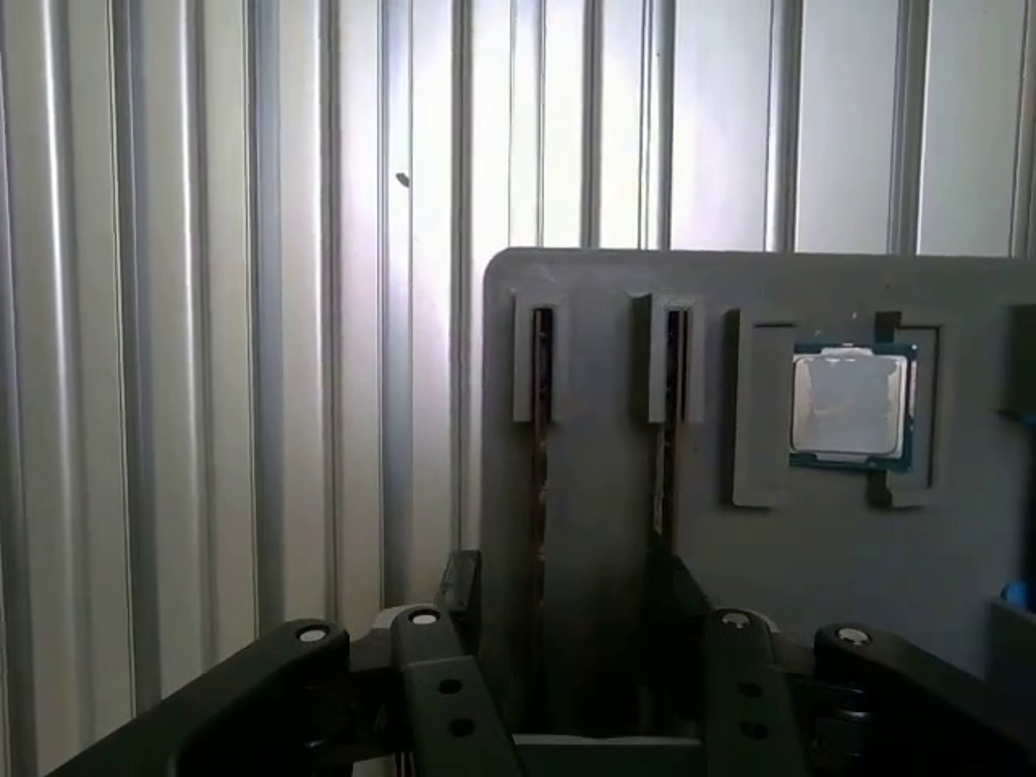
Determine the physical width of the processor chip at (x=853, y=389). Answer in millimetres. 33 millimetres.
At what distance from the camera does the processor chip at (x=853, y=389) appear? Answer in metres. 0.185 metres.
